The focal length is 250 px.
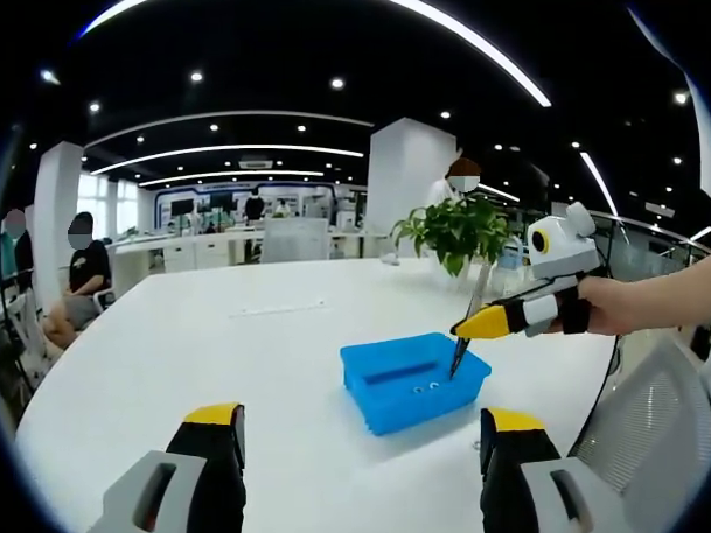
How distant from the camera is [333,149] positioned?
4578 millimetres

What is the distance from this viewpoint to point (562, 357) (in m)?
0.35

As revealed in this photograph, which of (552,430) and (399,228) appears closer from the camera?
(552,430)

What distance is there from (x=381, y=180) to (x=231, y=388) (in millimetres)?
3507

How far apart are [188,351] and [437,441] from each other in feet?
1.35

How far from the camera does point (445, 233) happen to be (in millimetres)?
728

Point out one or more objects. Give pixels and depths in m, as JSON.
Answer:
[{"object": "plant", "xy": [457, 233], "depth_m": 0.673}, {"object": "container", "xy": [412, 384], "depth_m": 0.307}]

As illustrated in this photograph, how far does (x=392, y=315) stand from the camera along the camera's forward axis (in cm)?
56.0

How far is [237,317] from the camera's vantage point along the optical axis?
49.9 cm

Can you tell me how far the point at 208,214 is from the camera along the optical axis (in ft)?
15.01

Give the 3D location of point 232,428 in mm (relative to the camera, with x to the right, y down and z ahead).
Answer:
(-48, 60, 70)

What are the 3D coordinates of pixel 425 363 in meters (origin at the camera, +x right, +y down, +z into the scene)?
(0.109, 0.150, 0.351)

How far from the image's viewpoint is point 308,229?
1.64 meters

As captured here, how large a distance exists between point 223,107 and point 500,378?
4039mm

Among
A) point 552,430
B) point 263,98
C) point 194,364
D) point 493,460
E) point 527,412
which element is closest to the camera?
point 493,460

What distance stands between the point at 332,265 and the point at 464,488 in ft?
3.23

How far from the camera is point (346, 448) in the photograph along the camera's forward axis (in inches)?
7.91

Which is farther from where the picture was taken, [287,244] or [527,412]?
[287,244]
